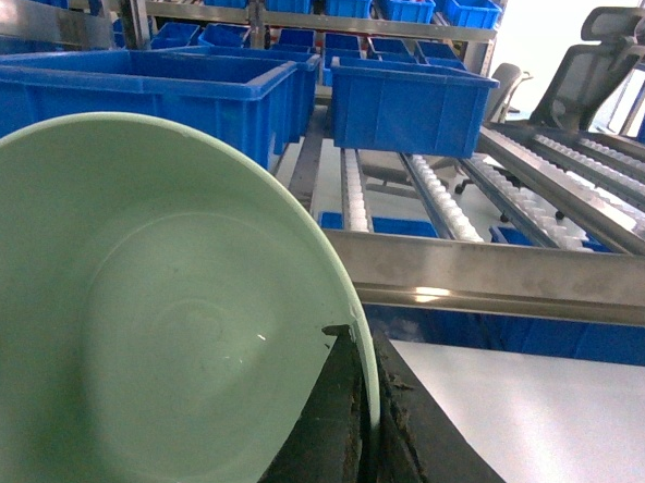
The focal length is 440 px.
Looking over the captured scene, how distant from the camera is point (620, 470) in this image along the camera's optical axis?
493 millimetres

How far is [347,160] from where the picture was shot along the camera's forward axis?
91.8 centimetres

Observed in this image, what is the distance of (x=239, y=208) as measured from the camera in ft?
0.370

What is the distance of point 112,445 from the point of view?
12.9cm

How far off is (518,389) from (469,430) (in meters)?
0.102

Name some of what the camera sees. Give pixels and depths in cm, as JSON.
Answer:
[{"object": "steel shelf rail", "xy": [509, 279], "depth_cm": 53.8}, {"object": "pale green bowl", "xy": [150, 321], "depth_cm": 13.3}, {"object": "white table", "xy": [531, 409], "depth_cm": 54.6}]

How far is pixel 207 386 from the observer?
0.129 meters

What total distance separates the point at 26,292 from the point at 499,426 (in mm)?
541

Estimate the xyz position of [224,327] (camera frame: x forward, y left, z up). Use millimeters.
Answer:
(130, 29, -26)

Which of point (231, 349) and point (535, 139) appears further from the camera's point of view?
point (535, 139)

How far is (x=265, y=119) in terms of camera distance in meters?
0.566

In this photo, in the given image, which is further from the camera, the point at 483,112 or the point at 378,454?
the point at 483,112

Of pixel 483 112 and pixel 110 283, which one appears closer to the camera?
pixel 110 283

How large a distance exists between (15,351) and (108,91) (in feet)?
1.431

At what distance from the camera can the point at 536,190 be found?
0.855 m

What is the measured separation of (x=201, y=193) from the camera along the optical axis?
4.46 inches

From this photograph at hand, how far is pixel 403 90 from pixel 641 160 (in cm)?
77.7

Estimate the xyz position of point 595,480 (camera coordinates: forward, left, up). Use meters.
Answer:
(0.480, -0.301, -0.265)
